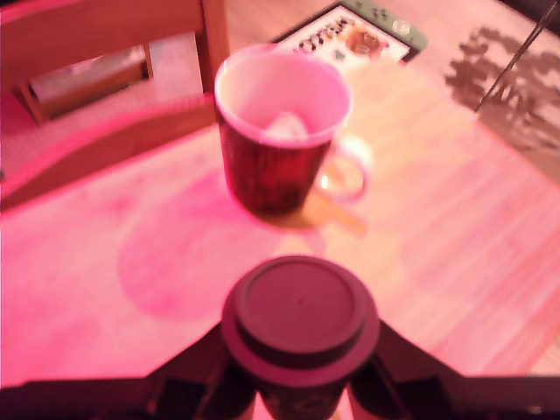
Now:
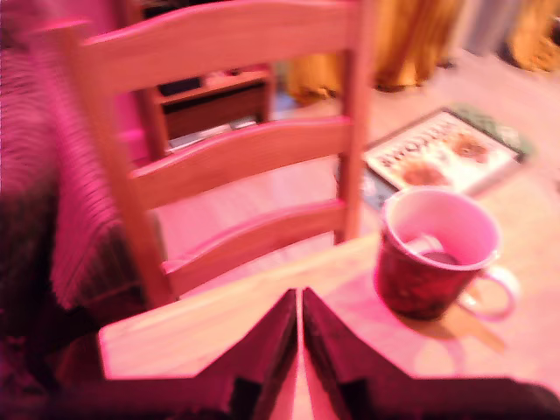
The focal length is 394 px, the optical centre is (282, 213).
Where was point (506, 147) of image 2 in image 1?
[398, 41]
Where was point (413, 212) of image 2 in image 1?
[257, 85]
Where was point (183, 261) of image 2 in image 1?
[9, 185]
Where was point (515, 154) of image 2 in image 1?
[407, 49]
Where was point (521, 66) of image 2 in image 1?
out of view
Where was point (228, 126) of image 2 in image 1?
hidden
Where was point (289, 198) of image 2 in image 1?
hidden
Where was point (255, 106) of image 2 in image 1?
out of view
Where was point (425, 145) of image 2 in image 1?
[321, 44]
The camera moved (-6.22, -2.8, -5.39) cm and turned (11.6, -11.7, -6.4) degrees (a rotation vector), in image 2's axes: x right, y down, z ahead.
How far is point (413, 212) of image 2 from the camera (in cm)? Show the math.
Match in image 1: (257, 85)
Lens distortion: small
Corrected for the turn = (257, 85) rotated by (-11.6, 11.7, 6.4) degrees = (347, 171)
Parallax in x = 347 − 413 = -66 px
Pixels from centre = 347 − 282 = 65 px
Depth = (focal length × move right − pixels from centre × move ahead) / parallax = (394 × (-6.22) − 65 × (-5.39)) / (-66) = (-2450.68 − (-350.35)) / (-66) = -2100.33 / (-66) = 31.8 cm
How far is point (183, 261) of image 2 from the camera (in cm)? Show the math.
Match in image 1: (9, 185)
Lens distortion: small
Corrected for the turn = (9, 185) rotated by (-11.6, 11.7, 6.4) degrees = (115, 241)
Parallax in x = 115 − 183 = -68 px
Pixels from centre = 115 − 282 = -167 px
Depth = (focal length × move right − pixels from centre × move ahead) / parallax = (394 × (-6.22) − (-167) × (-5.39)) / (-68) = (-2450.68 − 900.13) / (-68) = -3350.81 / (-68) = 49.3 cm
